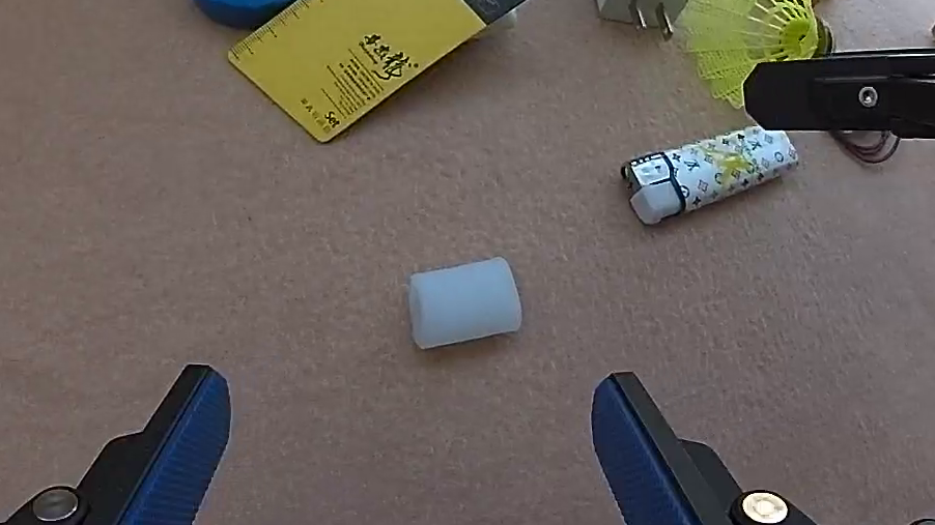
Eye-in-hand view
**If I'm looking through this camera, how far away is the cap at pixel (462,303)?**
Approx. 17.4 cm

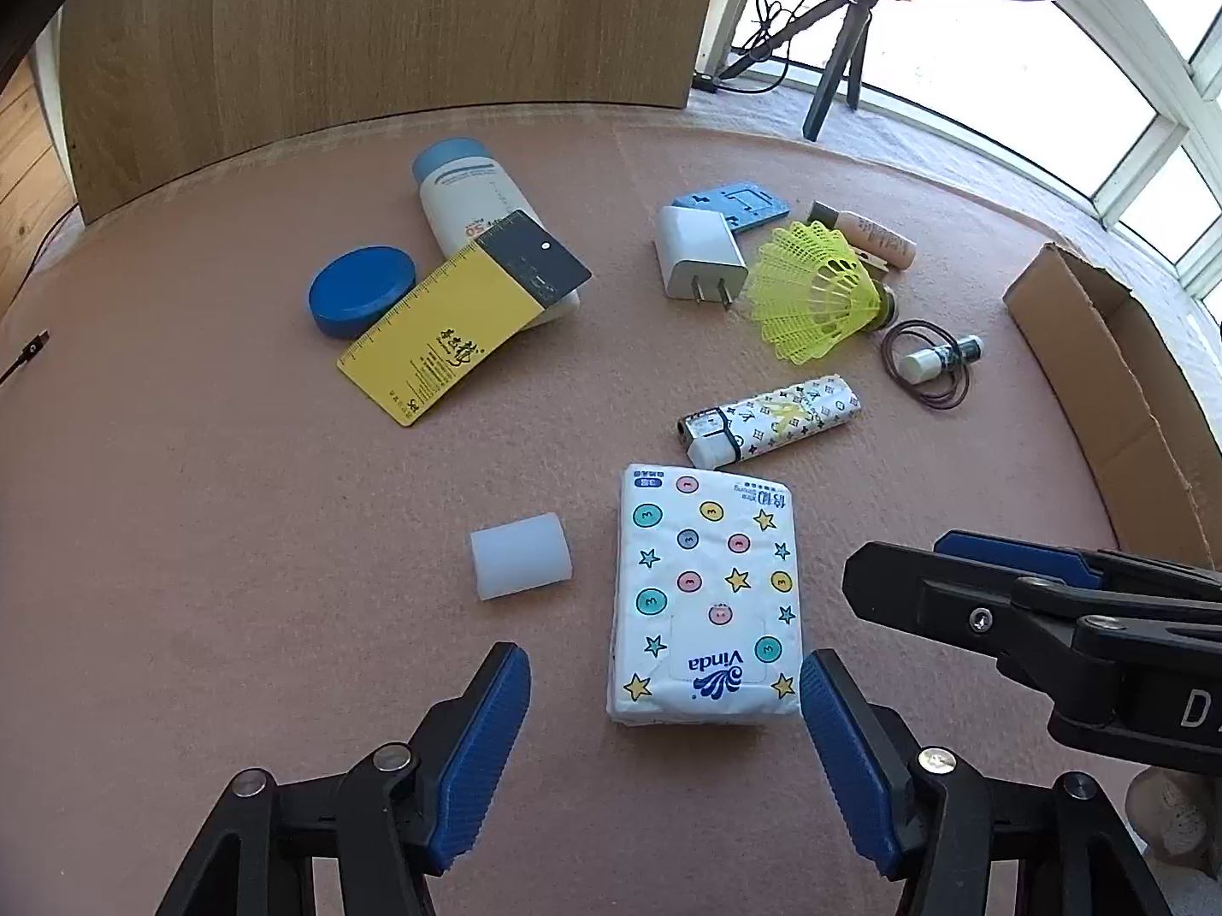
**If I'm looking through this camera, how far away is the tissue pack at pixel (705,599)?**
Approx. 14.3 cm

